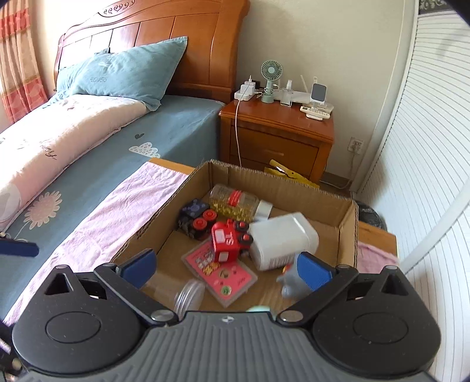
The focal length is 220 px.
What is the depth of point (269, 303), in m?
0.242
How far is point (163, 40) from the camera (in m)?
0.902
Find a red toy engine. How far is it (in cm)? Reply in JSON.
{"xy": [231, 239], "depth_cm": 26.1}
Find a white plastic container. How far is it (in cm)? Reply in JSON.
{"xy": [279, 238], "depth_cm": 26.4}
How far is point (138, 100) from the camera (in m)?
0.824
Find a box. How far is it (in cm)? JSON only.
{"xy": [332, 214], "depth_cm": 32.3}
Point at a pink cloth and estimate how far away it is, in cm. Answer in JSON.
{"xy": [97, 239], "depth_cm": 31.7}
